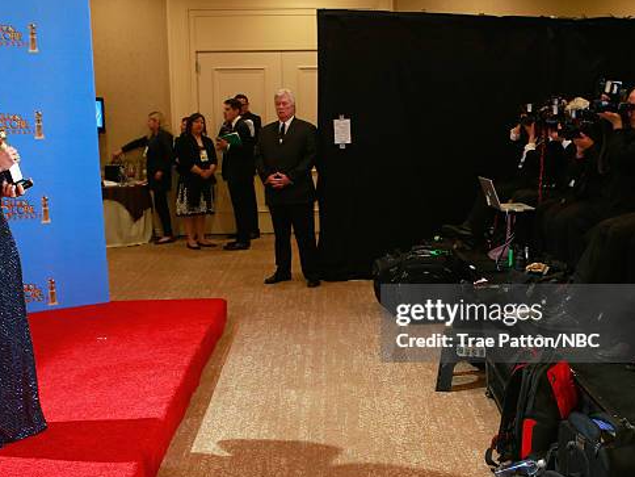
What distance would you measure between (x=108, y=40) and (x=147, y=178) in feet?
5.19

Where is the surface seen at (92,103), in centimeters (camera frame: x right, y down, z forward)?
(-144, -87, 489)

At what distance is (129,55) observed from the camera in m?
8.37

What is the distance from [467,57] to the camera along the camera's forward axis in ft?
19.9

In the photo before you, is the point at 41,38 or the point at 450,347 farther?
the point at 41,38

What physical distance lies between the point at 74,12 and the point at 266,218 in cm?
427

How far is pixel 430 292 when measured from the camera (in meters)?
4.73

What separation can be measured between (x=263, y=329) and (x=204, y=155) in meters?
3.40

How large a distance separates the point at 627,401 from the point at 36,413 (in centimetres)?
216

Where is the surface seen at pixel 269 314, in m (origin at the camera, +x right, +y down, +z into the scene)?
(-0.32, 0.50, 5.07)

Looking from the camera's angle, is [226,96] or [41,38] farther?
[226,96]

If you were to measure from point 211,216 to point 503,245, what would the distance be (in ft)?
14.1

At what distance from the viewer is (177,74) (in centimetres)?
836

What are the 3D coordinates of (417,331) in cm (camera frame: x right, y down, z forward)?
(61, 57, 469)

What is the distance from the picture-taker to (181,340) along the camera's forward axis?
4085 mm

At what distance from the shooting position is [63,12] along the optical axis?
15.4 feet

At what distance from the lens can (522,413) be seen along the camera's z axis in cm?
272

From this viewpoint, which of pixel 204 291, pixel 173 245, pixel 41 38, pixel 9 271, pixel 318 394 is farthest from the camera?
pixel 173 245

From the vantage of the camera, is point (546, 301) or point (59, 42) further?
point (59, 42)

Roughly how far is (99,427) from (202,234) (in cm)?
510

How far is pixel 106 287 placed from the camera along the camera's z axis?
200 inches

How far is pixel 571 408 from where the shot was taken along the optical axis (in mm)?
2751

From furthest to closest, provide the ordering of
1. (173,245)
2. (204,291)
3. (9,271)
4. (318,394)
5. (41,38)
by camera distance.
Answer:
(173,245) → (204,291) → (41,38) → (318,394) → (9,271)
